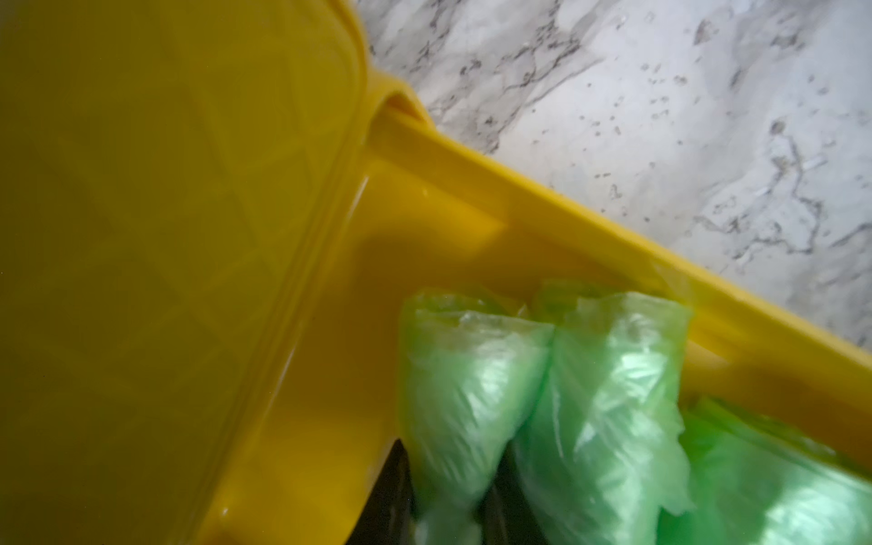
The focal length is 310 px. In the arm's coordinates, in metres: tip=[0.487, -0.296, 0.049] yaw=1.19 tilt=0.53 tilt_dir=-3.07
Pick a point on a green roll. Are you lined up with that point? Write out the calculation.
Green roll: pixel (453, 401)
Going straight down, the gripper lands at: (440, 450)
Offset right in the picture ≈ 0.010 m
Offset up in the picture ≈ 0.023 m
Picture right, in the arm's axes = (cos(yaw), sin(yaw)) = (cos(1.19), sin(1.19)) = (0.372, 0.928)
Picture up, in the arm's axes = (-sin(yaw), cos(yaw)) = (-0.928, 0.372)
Move = offset right * picture right + offset up * picture up = 0.010 * (0.372, 0.928) + 0.023 * (-0.928, 0.372) = (-0.018, 0.018) m
Target = tip + move = (0.487, -0.296) + (-0.018, 0.018) = (0.469, -0.278) m
Distance to move = sqrt((-0.018)^2 + 0.018^2) = 0.025 m
Lined up (within 0.02 m)? 0.025 >= 0.02, so no
